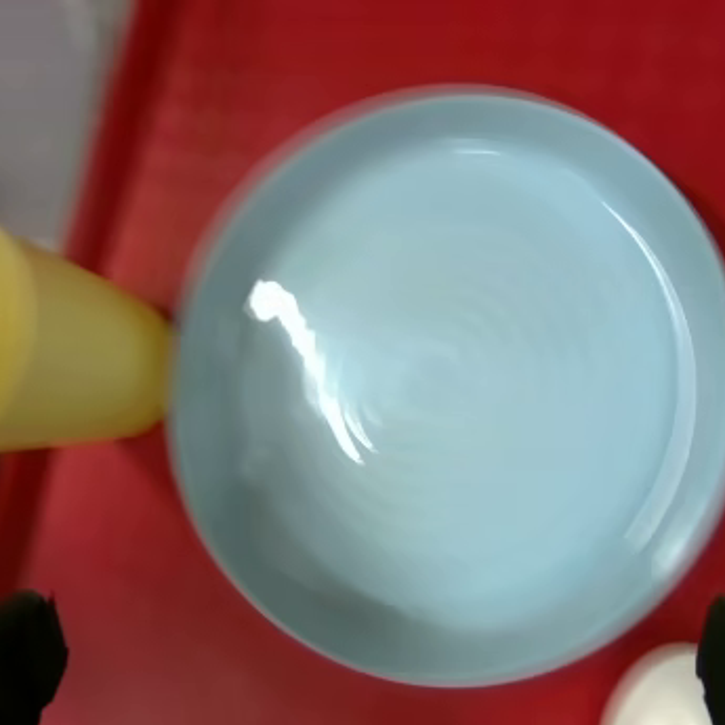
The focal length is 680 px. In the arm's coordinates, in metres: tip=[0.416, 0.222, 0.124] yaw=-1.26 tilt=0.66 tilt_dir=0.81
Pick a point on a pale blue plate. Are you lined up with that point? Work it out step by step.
Pale blue plate: at (459, 423)
Where the gripper would land if it went straight down: (517, 541)
Gap right in the image ≈ -0.019 m
Gap up in the image ≈ 0.038 m
Image right, in the arm's axes = (cos(yaw), sin(yaw)) = (cos(-1.26), sin(-1.26)) = (0.306, -0.952)
Image up, in the arm's axes = (-sin(yaw), cos(yaw)) = (0.952, 0.306)
Move = gap right × image right + gap up × image up = -0.019 × (0.306, -0.952) + 0.038 × (0.952, 0.306) = (0.030, 0.030) m
New position = tip + move = (0.416, 0.222) + (0.030, 0.030) = (0.446, 0.252) m
Length of the move = √(0.030² + 0.030²) = 0.042 m
Lined up (within 0.02 m)? 0.042 ≥ 0.02, so no
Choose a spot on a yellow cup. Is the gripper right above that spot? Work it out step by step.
Yellow cup: at (19, 335)
Where the gripper would land if it went straight down: (517, 541)
Gap right in the image ≈ -0.129 m
Gap up in the image ≈ 0.059 m
Image right, in the arm's axes = (cos(yaw), sin(yaw)) = (cos(-1.26), sin(-1.26)) = (0.306, -0.952)
Image up, in the arm's axes = (-sin(yaw), cos(yaw)) = (0.952, 0.306)
Move = gap right × image right + gap up × image up = -0.129 × (0.306, -0.952) + 0.059 × (0.952, 0.306) = (0.017, 0.141) m
New position = tip + move = (0.416, 0.222) + (0.017, 0.141) = (0.433, 0.363) m
Length of the move = √(0.017² + 0.141²) = 0.142 m
Lined up (within 0.02 m)? 0.142 ≥ 0.02, so no
